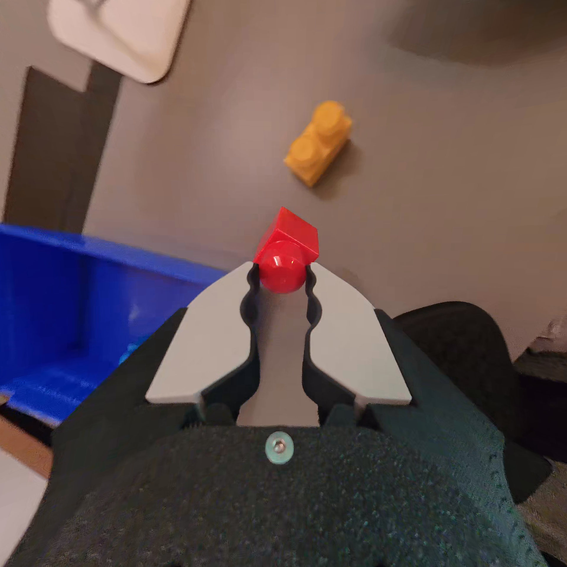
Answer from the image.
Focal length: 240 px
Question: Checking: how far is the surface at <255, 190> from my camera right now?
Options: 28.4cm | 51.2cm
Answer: 28.4cm

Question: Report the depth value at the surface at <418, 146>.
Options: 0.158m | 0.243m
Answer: 0.243m

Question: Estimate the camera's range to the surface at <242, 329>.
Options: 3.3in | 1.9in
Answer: 3.3in

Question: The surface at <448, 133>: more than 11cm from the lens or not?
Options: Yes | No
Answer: Yes

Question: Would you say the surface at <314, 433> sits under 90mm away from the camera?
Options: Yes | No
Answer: Yes

